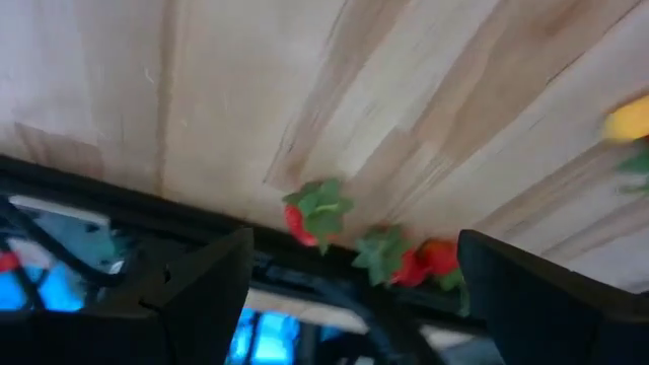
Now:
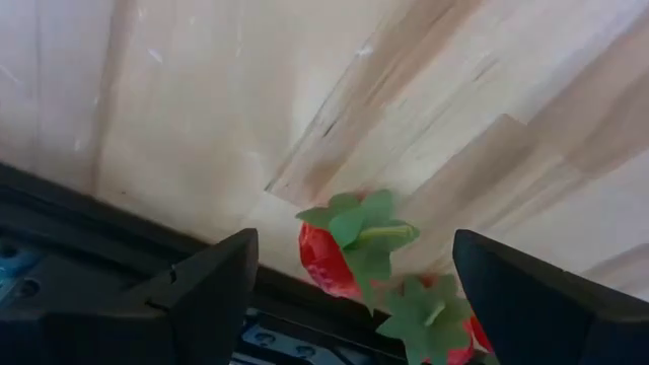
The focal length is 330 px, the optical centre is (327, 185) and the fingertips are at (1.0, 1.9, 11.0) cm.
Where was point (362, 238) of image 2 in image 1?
[317, 212]
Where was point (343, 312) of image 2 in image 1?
[326, 252]
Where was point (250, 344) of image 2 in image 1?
[271, 277]
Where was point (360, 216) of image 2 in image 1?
[314, 199]
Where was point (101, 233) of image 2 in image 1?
[170, 219]
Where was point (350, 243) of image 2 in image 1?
[309, 215]
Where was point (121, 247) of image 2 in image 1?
[182, 226]
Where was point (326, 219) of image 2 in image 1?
[297, 201]
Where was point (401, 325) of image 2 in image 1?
[366, 259]
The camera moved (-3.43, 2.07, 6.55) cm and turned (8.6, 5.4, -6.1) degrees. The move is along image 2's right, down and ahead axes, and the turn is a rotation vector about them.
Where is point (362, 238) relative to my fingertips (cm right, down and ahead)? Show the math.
Match in image 1: (317, 212)
Lens distortion: small
Without the rotation = (317, 212) rotated by (-8.6, -5.4, 6.1) degrees = (279, 260)
Parallax in x = 279 − 362 = -83 px
Pixels from centre = 279 − 327 = -48 px
Depth = (focal length × move right − pixels from centre × move ahead) / parallax = (330 × (-3.43) − (-48) × 6.55) / (-83) = (-1131.9 − (-314.4)) / (-83) = -817.5 / (-83) = 9.8 cm
Right of the camera = (x − centre x) × depth / focal length = (362 − 327) × 9.8 / 330 = 1.0 cm
Down from the camera = (y − centre y) × depth / focal length = (238 − 185) × 9.8 / 330 = 1.6 cm
From the fingertips = (right, down, depth) − fingertips = (1.0, 1.6, 9.8) − (1.0, 1.9, 11.0) = (0.0, -0.3, -1.2) cm
Between the fingers? yes
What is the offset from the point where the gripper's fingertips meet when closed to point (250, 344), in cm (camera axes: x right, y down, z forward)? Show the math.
Match in image 1: (271, 277)
Lens distortion: small
Without the rotation = (271, 277) rotated by (-8.6, -5.4, 6.1) degrees = (221, 327)
Parallax in x = 221 − 250 = -29 px
Pixels from centre = 221 − 327 = -106 px
Depth = (focal length × move right − pixels from centre × move ahead) / parallax = (330 × (-3.43) − (-106) × 6.55) / (-29) = (-1131.9 − (-694.3)) / (-29) = -437.6 / (-29) = 15.1 cm
Right of the camera = (x − centre x) × depth / focal length = (250 − 327) × 15.1 / 330 = -3.5 cm
Down from the camera = (y − centre y) × depth / focal length = (344 − 185) × 15.1 / 330 = 7.3 cm
From the fingertips = (right, down, depth) − fingertips = (-3.5, 7.3, 15.1) − (1.0, 1.9, 11.0) = (-4.5, 5.4, 4.1) cm
Between the fingers? no
